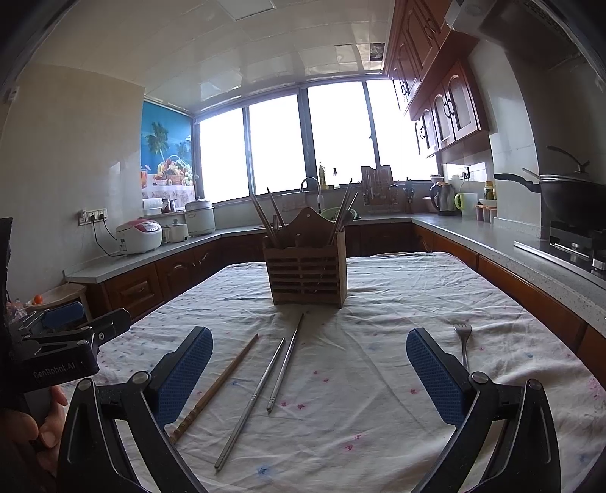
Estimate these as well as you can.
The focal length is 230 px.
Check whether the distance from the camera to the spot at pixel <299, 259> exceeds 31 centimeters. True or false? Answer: true
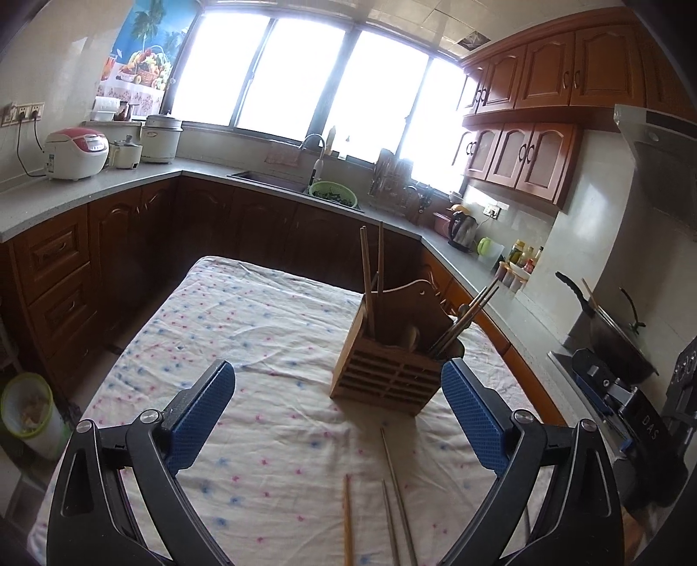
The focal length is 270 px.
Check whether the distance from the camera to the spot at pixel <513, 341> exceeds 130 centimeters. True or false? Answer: false
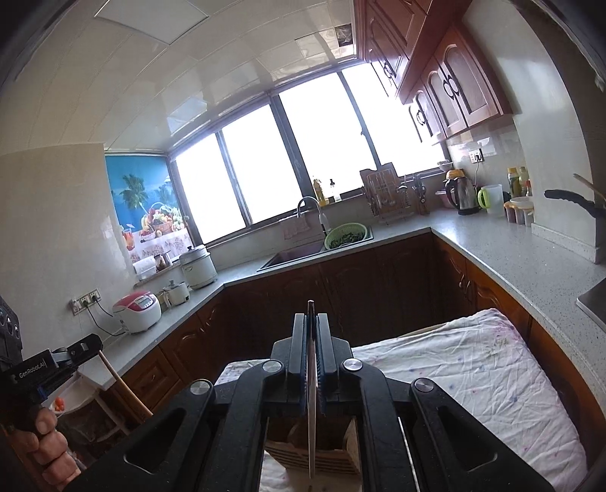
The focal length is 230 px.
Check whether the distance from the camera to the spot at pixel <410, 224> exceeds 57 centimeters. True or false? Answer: true
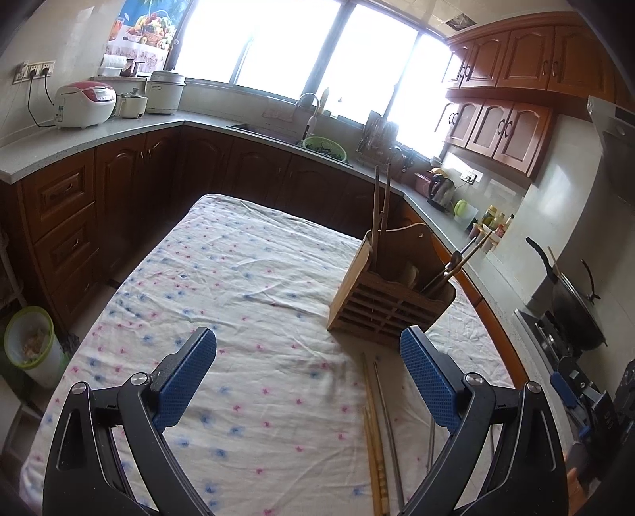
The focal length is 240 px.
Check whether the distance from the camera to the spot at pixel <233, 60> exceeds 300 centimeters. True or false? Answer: false
